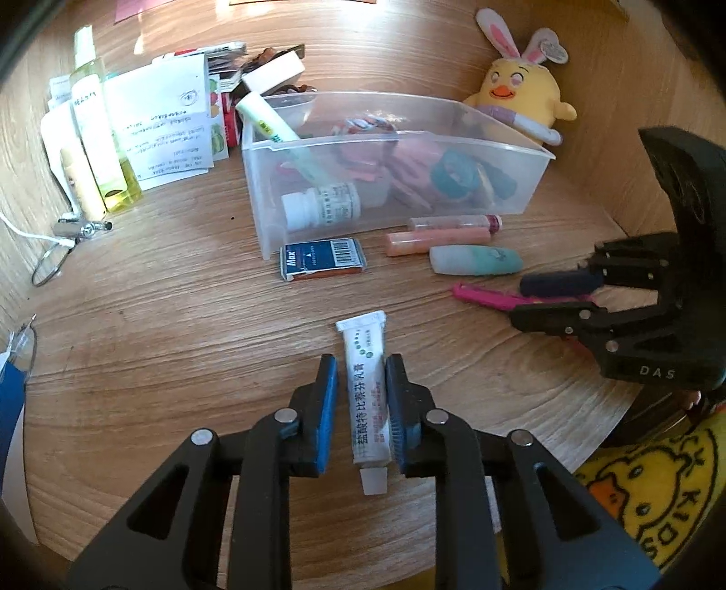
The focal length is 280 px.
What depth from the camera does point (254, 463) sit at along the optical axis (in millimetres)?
57

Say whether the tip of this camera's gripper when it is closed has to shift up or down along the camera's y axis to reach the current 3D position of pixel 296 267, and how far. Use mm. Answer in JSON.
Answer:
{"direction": "up", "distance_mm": 50}

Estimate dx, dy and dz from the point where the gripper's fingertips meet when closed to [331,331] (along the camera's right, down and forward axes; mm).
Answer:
(-16, -15, 13)

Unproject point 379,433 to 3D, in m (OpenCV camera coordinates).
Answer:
(0.007, 0.057, 0.103)

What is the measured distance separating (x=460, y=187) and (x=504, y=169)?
4.5 cm

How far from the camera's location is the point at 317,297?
15.7cm

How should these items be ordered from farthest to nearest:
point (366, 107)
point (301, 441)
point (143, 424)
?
point (366, 107), point (143, 424), point (301, 441)

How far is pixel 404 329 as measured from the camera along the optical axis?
0.485ft

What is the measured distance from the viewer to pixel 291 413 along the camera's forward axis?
7.9cm

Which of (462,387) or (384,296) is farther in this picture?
(384,296)

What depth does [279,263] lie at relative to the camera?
0.17 m

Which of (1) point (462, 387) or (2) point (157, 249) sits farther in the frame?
(2) point (157, 249)

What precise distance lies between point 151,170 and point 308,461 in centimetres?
32.5

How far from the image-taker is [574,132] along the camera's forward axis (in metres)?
0.31

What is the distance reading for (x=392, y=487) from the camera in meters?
0.10

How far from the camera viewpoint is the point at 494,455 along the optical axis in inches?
2.50

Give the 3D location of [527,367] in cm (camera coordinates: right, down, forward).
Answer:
(9.5, 4.3, 13.6)

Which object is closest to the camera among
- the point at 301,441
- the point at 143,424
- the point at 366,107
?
the point at 301,441

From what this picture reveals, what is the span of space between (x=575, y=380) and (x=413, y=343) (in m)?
0.11

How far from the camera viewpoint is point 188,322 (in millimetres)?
137

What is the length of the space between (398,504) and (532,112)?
0.48 metres

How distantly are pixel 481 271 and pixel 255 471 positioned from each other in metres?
0.17

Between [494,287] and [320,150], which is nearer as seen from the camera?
[320,150]

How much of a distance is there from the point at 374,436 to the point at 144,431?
11.4 cm

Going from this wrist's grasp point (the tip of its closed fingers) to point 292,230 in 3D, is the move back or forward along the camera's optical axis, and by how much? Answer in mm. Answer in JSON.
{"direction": "forward", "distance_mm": 39}

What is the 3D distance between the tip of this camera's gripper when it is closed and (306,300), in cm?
5.0

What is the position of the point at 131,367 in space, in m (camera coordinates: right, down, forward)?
(-0.131, 0.042, 0.113)
